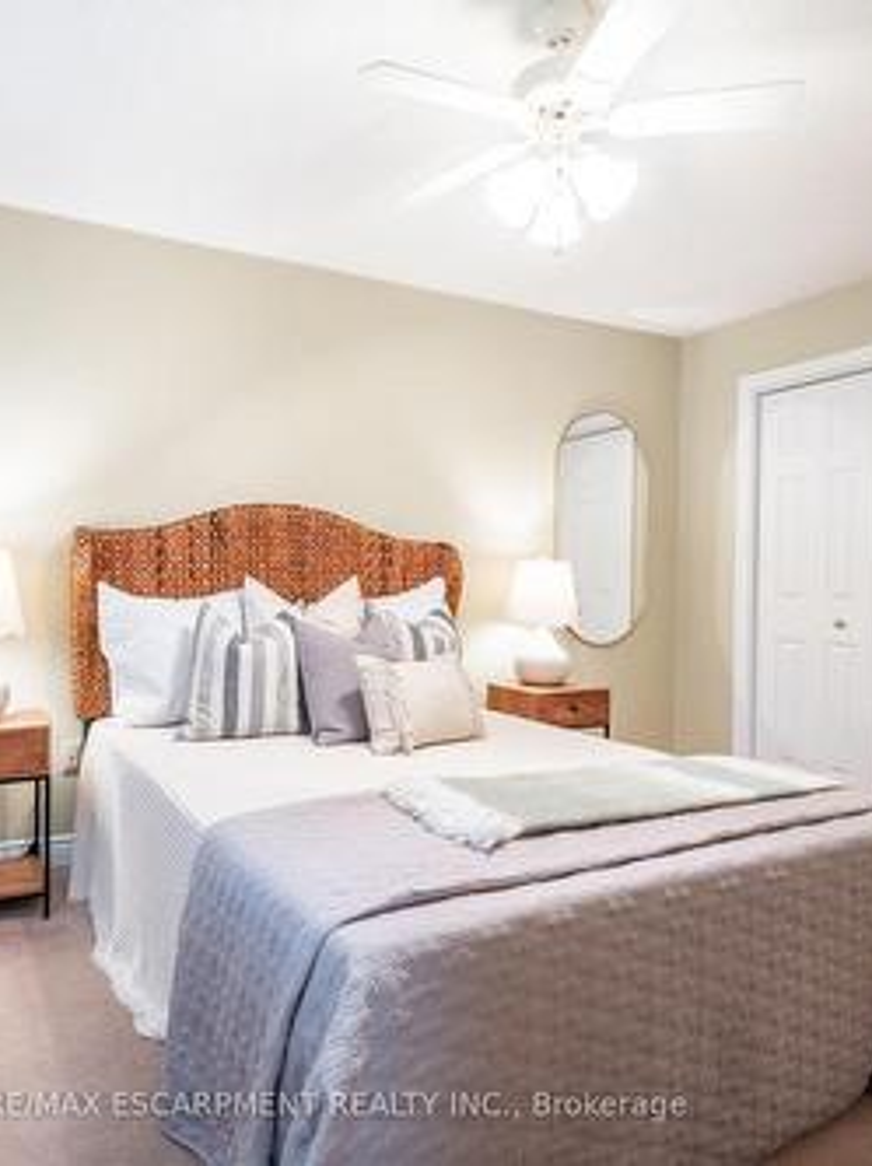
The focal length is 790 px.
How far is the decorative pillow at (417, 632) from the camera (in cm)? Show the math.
Edges: (364, 635), (458, 635)
Actual span ~ 33.1 cm
Span in the image = 458 - 364 = 94 px
Distance from the camera = focal length * actual span / span in the image = 790 * 33.1 / 94 = 278.2 cm
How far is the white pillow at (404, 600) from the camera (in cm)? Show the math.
Edges: (367, 614), (447, 590)
Actual span ~ 35.1 cm
Span in the image = sqrt((447 - 367)**2 + (614 - 590)**2) = 84 px
Distance from the camera = focal length * actual span / span in the image = 790 * 35.1 / 84 = 330.1 cm
